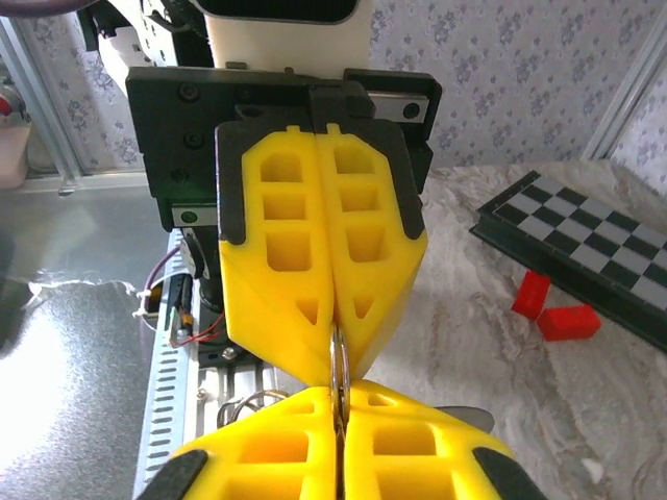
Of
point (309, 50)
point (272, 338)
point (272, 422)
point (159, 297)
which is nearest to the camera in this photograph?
point (272, 422)

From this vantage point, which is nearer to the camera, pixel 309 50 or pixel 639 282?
pixel 309 50

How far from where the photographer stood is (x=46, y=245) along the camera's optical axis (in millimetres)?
555

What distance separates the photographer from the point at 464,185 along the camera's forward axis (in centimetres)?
71.9

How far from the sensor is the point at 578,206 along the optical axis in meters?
0.624

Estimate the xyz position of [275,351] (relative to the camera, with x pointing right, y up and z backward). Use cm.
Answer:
(-1.4, -2.4, -9.6)

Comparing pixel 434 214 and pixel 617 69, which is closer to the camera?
pixel 434 214

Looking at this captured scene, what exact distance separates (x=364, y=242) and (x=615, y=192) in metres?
0.818

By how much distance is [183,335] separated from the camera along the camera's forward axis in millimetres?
462

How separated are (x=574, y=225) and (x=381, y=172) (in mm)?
587

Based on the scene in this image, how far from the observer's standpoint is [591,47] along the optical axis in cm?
71.2

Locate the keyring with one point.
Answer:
(339, 359)

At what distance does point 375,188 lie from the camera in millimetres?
106

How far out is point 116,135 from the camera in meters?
0.661

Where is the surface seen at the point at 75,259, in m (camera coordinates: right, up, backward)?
(-0.346, -0.013, -0.539)

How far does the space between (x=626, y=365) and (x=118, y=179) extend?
771 millimetres

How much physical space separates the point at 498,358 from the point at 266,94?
17.29 inches

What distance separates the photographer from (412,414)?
0.075 metres
